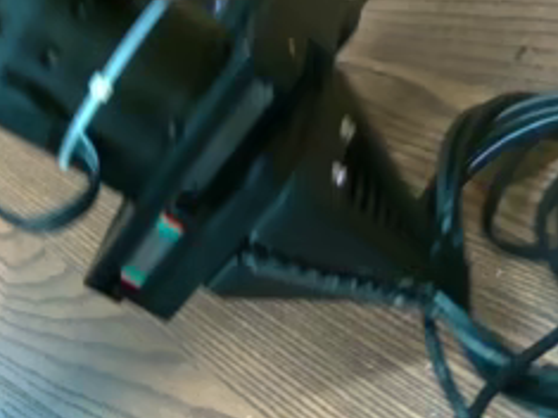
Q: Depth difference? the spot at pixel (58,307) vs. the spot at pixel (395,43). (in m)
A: 0.081
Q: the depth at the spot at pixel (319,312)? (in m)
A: 0.327
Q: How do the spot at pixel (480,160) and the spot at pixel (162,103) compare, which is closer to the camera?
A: spot at pixel (162,103)
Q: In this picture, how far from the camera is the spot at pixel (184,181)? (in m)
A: 0.191
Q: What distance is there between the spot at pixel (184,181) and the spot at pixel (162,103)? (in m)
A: 0.020
